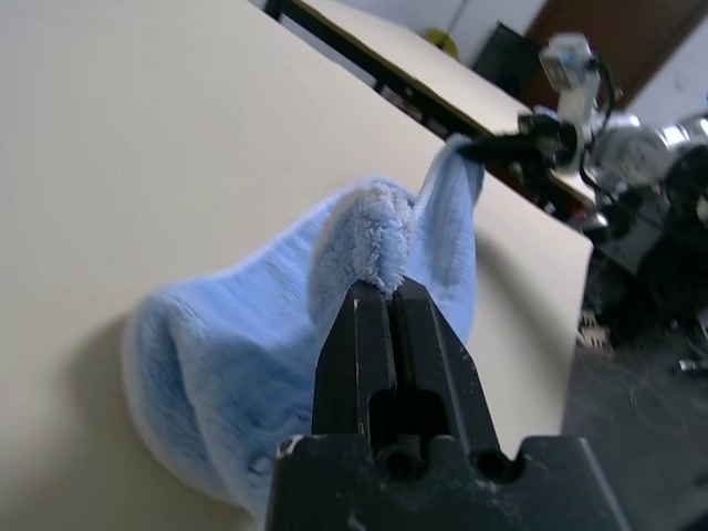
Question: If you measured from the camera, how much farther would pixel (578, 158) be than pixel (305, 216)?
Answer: approximately 0.087 metres

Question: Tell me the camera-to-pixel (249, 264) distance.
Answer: approximately 0.271 metres

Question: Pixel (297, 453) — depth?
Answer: approximately 0.063 metres

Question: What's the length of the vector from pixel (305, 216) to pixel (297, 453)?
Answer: approximately 0.292 metres

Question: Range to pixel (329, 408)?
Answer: approximately 0.081 metres

